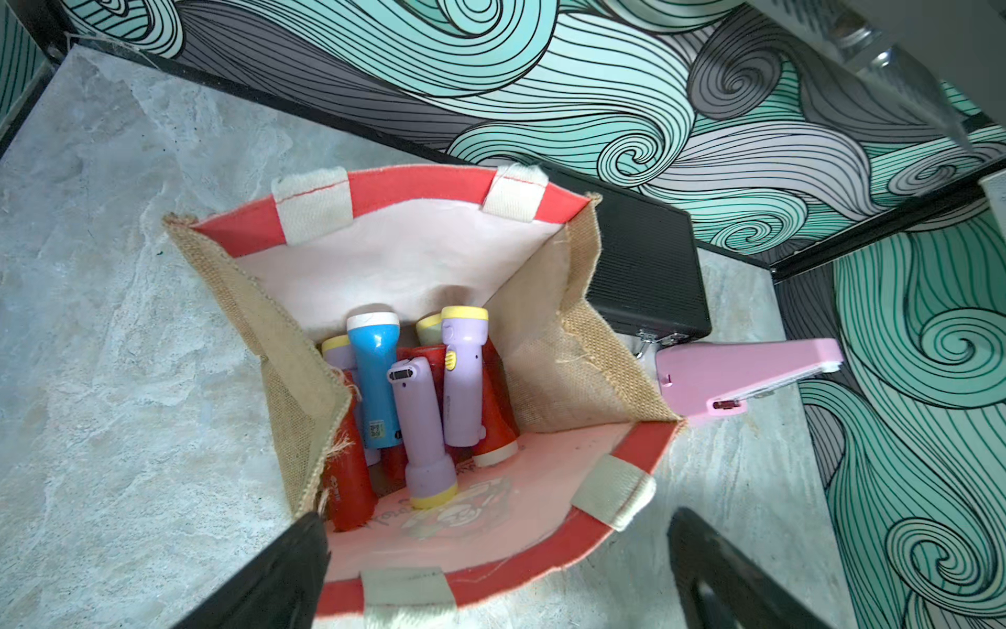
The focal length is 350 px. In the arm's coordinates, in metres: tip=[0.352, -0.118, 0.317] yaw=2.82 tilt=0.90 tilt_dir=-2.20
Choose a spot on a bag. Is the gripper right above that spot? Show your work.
Bag: at (410, 239)
Where the gripper would land: (391, 483)
Offset right in the picture ≈ -0.017 m (measured in the arm's xy plane; from this camera angle, the point appears right of the landing spot)
Offset up in the picture ≈ 0.167 m
Picture right, in the arm's axes = (cos(yaw), sin(yaw)) = (cos(2.82), sin(2.82)) = (-0.949, 0.316)
Picture up, in the arm's axes = (-sin(yaw), cos(yaw)) = (-0.316, -0.949)
Move = offset right × picture right + offset up × picture up = -0.017 × (-0.949, 0.316) + 0.167 × (-0.316, -0.949) = (-0.037, -0.164) m
New position = tip + move = (0.352, -0.118) + (-0.037, -0.164) = (0.315, -0.282) m
Distance to move = √((-0.037)² + (-0.164)²) = 0.168 m
Lined up (within 0.02 m)? 0.168 ≥ 0.02, so no
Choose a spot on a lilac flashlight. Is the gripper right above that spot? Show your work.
Lilac flashlight: at (466, 322)
Where the gripper would land: (391, 483)
Offset right in the picture ≈ 0.046 m
Offset up in the picture ≈ 0.132 m
Picture right, in the arm's axes = (cos(yaw), sin(yaw)) = (cos(2.82), sin(2.82)) = (-0.949, 0.316)
Picture up, in the arm's axes = (-sin(yaw), cos(yaw)) = (-0.316, -0.949)
Move = offset right × picture right + offset up × picture up = 0.046 × (-0.949, 0.316) + 0.132 × (-0.316, -0.949) = (-0.085, -0.111) m
New position = tip + move = (0.352, -0.118) + (-0.085, -0.111) = (0.267, -0.229) m
Distance to move = √((-0.085)² + (-0.111)²) = 0.140 m
Lined up (within 0.02 m)? 0.140 ≥ 0.02, so no
